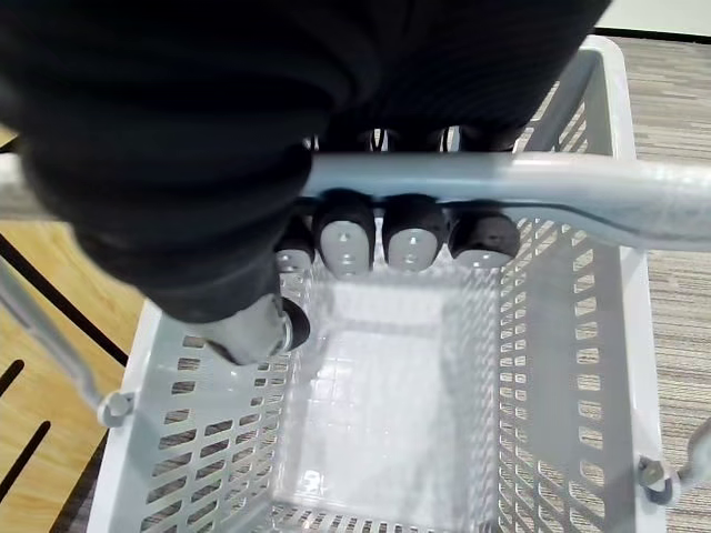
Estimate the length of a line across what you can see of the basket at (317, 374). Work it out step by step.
True span ≈ 23.6 cm
Edge pixels: (126, 374), (654, 374)
Span in the image = 654 - 126 = 528 px
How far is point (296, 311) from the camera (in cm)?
12.5
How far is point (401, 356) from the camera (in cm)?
34.6
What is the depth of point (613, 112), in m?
0.17
